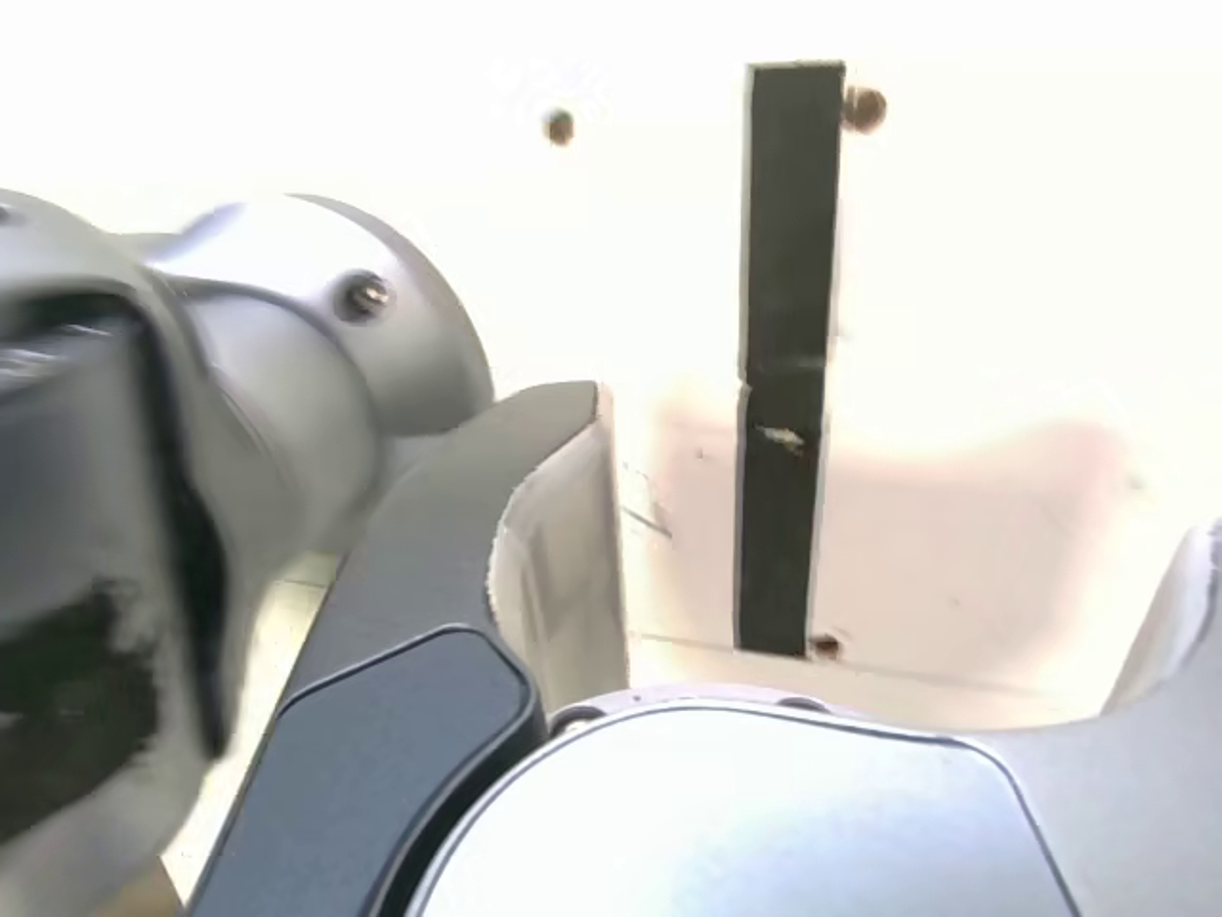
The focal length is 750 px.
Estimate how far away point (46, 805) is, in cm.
12.0
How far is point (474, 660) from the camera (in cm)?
7.1
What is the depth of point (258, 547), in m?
0.152
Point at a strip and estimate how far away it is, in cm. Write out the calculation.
Pixel: (785, 344)
Opposite edges: (772, 653), (796, 63)
Size in the image = √((796 - 772)² + (653 - 63)²) = 590 px
Real size ≈ 14.9 cm
Distance from the camera = focal length · real size / size in the image = 750 · 14.9 / 590 = 18.9 cm
